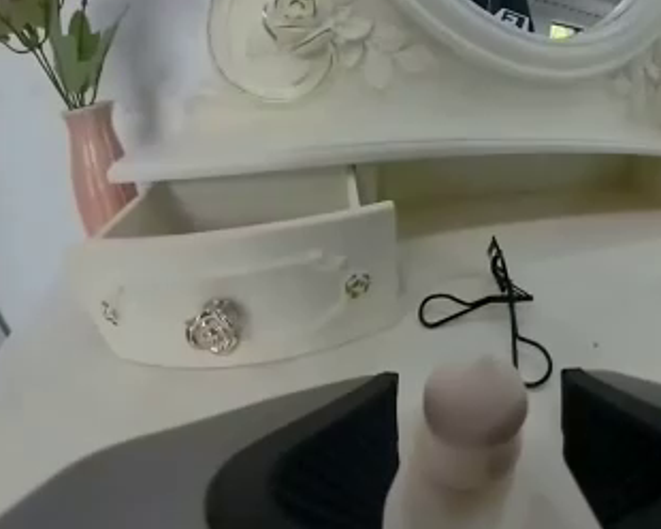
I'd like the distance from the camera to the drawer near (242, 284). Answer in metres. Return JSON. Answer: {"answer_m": 0.155}
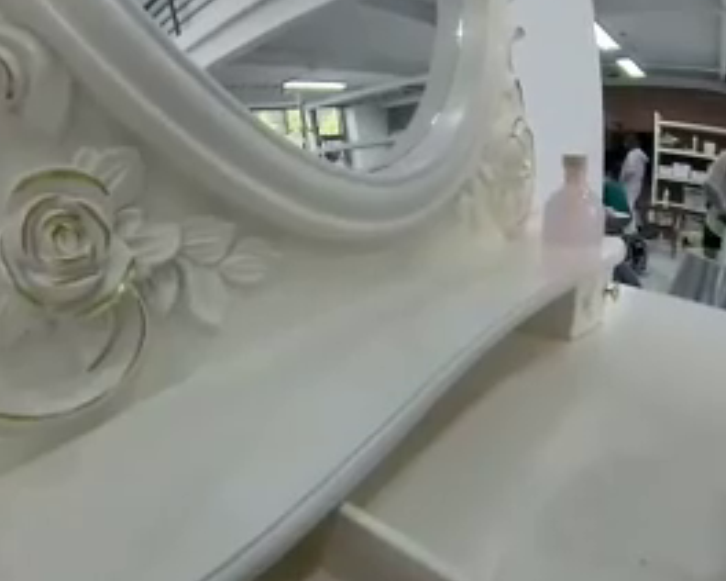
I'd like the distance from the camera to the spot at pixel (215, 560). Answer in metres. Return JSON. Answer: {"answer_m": 0.107}
